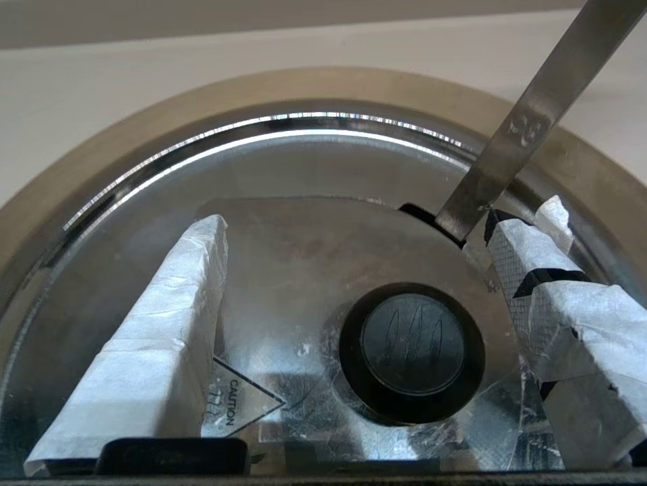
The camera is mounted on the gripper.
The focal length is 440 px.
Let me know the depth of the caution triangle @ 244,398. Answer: around 14 centimeters
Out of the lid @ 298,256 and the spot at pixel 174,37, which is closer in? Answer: the lid @ 298,256
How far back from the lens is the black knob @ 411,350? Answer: around 13 centimeters
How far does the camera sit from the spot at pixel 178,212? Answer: around 18 centimeters
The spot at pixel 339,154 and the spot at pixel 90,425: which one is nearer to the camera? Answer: the spot at pixel 90,425
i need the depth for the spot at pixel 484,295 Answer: around 15 centimeters
